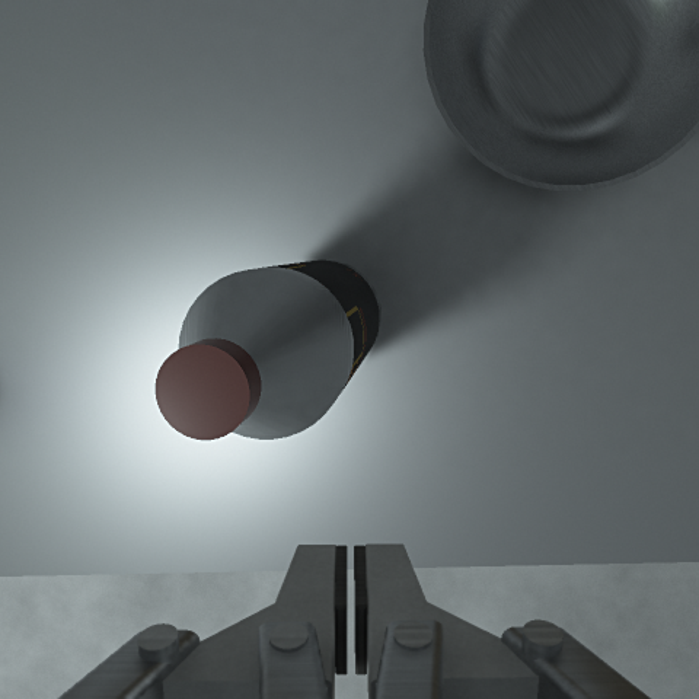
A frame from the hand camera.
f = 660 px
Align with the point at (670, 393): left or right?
right
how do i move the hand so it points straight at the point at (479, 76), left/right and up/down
right by 7 cm / up by 11 cm
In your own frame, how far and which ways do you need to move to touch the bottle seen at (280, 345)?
left by 2 cm / up by 0 cm / forward by 13 cm
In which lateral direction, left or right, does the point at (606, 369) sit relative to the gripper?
right
